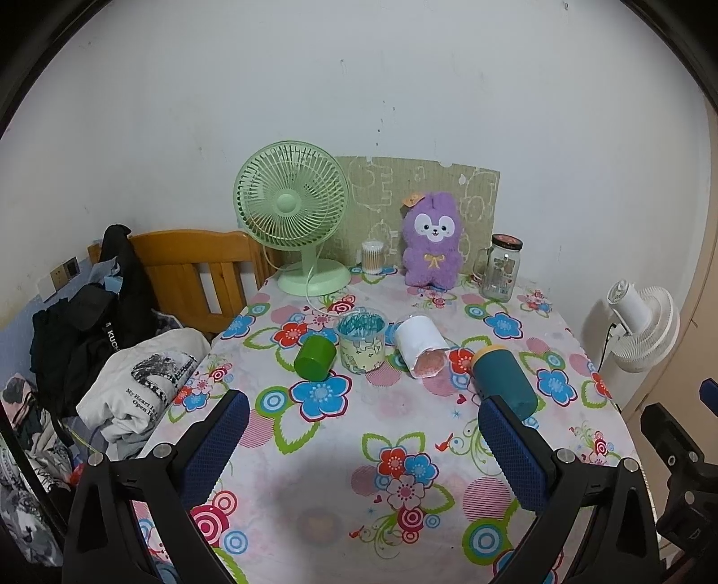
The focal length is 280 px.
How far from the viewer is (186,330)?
67.4 cm

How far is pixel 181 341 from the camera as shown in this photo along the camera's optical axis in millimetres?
615

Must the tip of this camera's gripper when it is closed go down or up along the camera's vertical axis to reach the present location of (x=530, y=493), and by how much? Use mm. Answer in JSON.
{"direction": "down", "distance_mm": 21}

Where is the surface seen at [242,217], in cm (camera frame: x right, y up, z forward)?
(-23.6, 18.9, 48.5)

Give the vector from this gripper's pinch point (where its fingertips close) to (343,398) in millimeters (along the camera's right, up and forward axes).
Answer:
(-25, -81, 236)

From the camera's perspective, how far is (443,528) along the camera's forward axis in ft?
0.69

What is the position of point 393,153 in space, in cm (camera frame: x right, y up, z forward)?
(7.6, 38.1, 57.5)

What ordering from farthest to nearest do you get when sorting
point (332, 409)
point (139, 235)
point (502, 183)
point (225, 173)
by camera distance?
point (139, 235)
point (225, 173)
point (502, 183)
point (332, 409)

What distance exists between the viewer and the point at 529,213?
1.961 ft

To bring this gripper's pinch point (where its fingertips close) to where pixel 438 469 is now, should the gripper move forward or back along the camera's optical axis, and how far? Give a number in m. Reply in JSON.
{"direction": "forward", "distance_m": 0.141}

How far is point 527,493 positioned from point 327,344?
1.147ft

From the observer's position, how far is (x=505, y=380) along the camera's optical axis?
0.32 meters

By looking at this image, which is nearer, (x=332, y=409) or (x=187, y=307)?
(x=332, y=409)

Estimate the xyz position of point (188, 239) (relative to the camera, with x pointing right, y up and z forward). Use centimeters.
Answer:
(-52.8, 22.7, 69.8)

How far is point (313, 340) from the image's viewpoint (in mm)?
396

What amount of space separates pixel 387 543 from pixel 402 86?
2.640 feet

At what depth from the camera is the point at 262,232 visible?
1.630 feet

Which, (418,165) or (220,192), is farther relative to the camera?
(220,192)

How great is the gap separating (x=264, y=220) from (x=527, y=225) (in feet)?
2.12

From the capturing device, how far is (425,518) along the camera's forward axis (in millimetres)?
221

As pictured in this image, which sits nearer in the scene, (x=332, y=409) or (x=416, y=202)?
(x=332, y=409)

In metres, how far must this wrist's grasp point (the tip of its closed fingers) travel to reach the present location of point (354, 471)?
0.20

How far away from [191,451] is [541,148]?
2.673ft

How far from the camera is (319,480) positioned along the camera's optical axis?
26.3 centimetres

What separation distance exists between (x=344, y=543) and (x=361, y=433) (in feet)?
0.47

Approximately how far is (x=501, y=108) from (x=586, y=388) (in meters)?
0.64

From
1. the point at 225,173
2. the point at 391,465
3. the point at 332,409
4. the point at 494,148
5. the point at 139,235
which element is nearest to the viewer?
the point at 391,465
